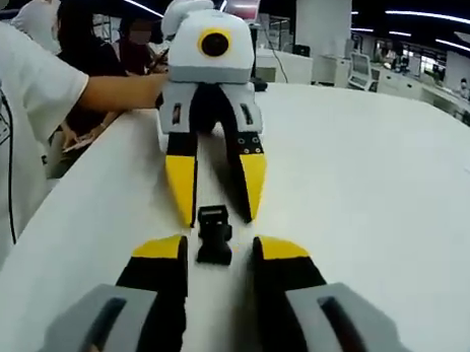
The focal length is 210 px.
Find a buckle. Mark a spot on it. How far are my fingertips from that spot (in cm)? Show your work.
Where the fingertips would meet: at (239, 233), depth ≈ 12.8 cm
Buckle: at (213, 233), depth ≈ 13.3 cm
Ahead = object depth - fingertip depth = 13.3 - 12.8 = 0.5 cm
Right of the fingertips ≈ -1.7 cm
Down from the fingertips ≈ 0.3 cm
Straight-line distance = √(ahead² + right² + down²) = √(0.5² + (-1.7)² + 0.3²) = 1.8 cm
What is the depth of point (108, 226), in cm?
13.8
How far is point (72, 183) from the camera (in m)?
0.17
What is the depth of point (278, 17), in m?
4.69
